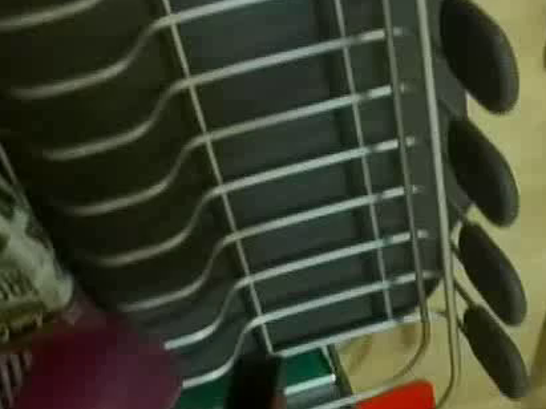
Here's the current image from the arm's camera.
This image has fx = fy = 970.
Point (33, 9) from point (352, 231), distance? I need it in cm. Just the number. 23
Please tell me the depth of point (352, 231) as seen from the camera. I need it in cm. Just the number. 55
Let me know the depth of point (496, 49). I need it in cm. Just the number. 37
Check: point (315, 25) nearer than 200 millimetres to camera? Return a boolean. false
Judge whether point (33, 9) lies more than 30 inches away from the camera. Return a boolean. false
